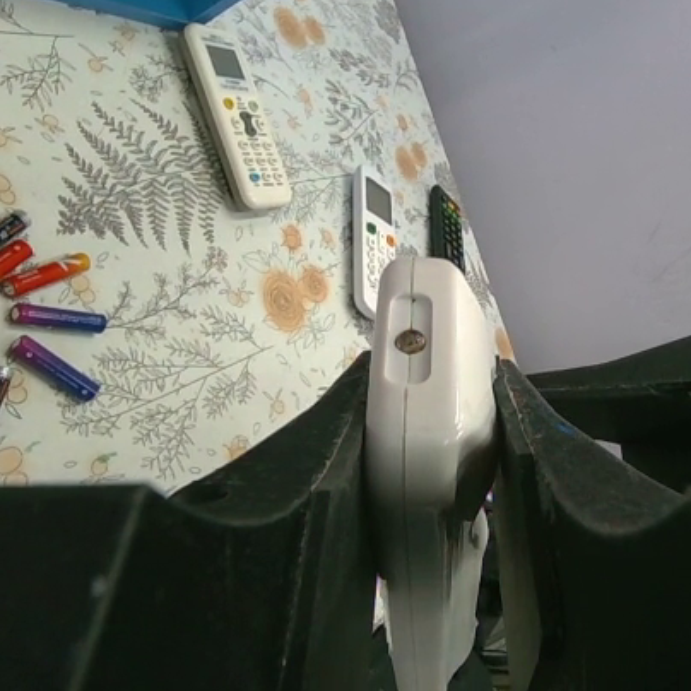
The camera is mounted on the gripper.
Give me the depth of the white remote control at (247,149). 45.5 cm
How far does the camera sit from the black remote? 72.2 cm
Compute the real length of the white remote control at (247,149). 13.2 cm
